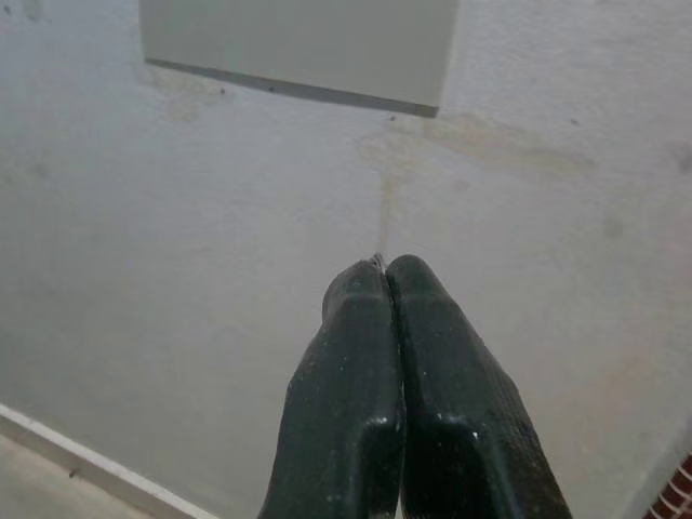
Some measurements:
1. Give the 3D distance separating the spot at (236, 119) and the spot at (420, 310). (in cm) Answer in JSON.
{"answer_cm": 39.2}
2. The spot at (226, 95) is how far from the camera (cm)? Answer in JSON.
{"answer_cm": 41.3}
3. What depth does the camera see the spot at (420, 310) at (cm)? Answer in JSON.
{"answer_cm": 7.3}
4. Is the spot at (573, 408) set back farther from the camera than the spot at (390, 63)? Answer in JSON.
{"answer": true}
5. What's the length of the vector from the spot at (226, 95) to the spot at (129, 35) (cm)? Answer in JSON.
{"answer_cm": 11.9}
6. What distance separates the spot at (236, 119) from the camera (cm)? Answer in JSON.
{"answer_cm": 42.0}
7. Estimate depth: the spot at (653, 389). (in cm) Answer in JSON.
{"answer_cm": 37.7}
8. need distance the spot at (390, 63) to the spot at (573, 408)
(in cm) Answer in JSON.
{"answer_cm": 35.6}
